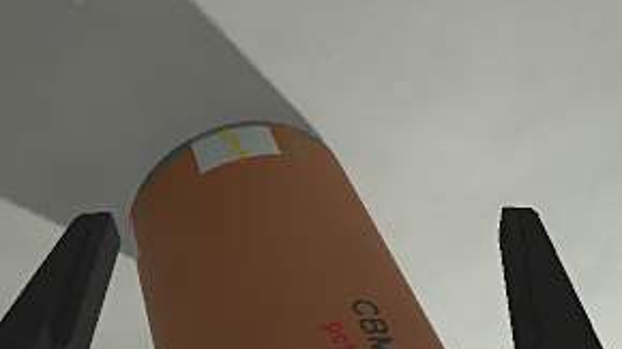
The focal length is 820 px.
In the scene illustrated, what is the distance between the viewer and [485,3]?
0.241 metres

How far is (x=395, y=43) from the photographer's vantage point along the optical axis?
0.787ft

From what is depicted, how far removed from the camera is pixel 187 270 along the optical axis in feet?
0.661

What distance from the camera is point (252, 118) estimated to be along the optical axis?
24.1 cm

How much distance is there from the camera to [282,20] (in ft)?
0.737

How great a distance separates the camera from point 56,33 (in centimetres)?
20.9
